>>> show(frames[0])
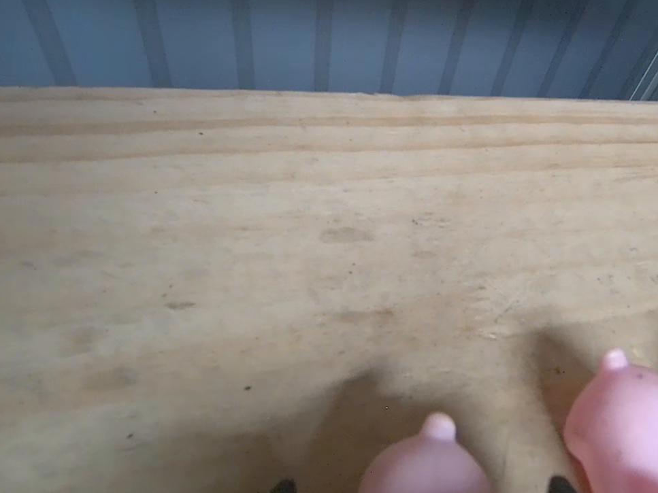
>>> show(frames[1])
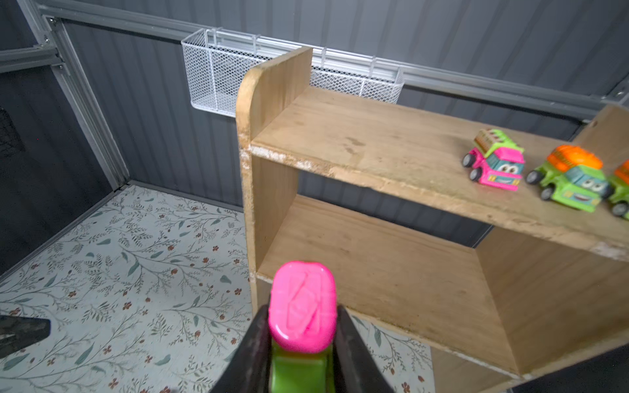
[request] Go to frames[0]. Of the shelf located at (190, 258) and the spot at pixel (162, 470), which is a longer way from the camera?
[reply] The shelf located at (190, 258)
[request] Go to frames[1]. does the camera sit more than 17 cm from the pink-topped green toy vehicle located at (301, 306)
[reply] No
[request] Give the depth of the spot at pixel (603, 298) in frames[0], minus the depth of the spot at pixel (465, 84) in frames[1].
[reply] -27.6 cm
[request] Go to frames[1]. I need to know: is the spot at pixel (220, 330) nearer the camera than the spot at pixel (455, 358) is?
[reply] No
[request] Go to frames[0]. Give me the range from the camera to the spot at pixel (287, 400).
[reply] Approximately 11.9 cm
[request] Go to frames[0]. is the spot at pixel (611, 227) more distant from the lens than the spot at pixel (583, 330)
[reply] Yes
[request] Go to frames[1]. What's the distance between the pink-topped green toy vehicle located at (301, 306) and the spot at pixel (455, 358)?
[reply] Approximately 49.8 cm
